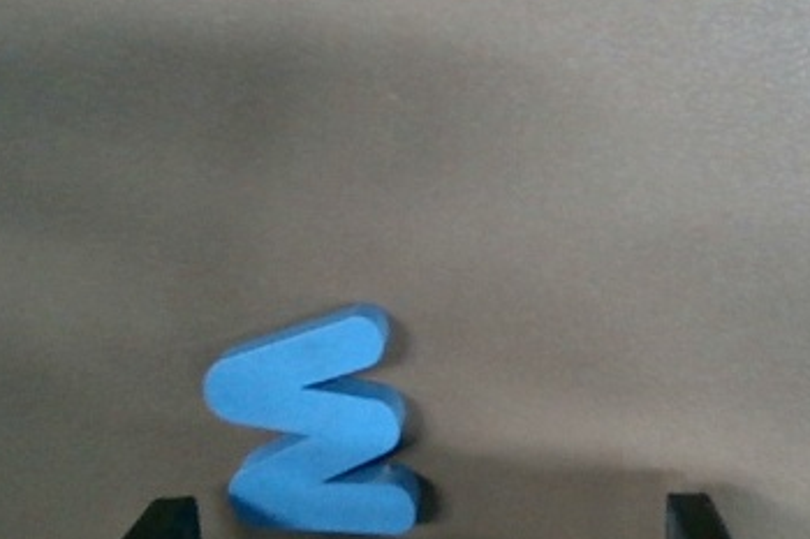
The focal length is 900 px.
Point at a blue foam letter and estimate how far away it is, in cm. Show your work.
Pixel: (320, 477)
Edge pixels: (290, 330), (329, 530)
Apparent span = √((329 - 290)² + (530 - 330)²) = 204 px
Physical span ≈ 3.5 cm
Depth = focal length · physical span / apparent span = 900 · 3.5 / 204 = 15.4 cm
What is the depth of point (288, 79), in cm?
14.8
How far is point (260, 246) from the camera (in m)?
0.152
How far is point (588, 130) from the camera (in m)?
0.147
